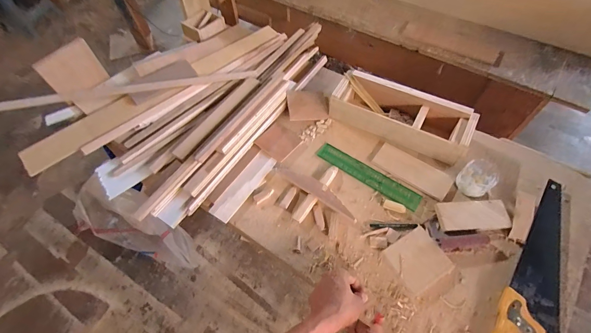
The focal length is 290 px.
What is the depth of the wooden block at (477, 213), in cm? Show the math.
Opposite edges: (437, 217), (508, 214)
Actual size ≈ 14.7 cm
Apparent size = √((508 - 437)² + (217 - 214)²) = 71 px
Depth = focal length × actual size / apparent size = 290 × 14.7 / 71 = 60.0 cm
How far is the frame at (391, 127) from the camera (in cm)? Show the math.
Opposite edges: (335, 91), (470, 141)
Actual size ≈ 34.8 cm
Apparent size = √((470 - 335)² + (141 - 91)²) = 144 px
Depth = focal length × actual size / apparent size = 290 × 34.8 / 144 = 70.1 cm
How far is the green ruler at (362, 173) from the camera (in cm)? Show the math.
Opposite edges: (319, 148), (418, 204)
Actual size ≈ 26.1 cm
Apparent size = √((418 - 319)² + (204 - 148)²) = 114 px
Depth = focal length × actual size / apparent size = 290 × 26.1 / 114 = 66.4 cm
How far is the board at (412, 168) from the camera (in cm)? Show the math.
Opposite edges: (375, 152), (449, 190)
Actual size ≈ 19.0 cm
Apparent size = √((449 - 375)² + (190 - 152)²) = 83 px
Depth = focal length × actual size / apparent size = 290 × 19.0 / 83 = 66.4 cm
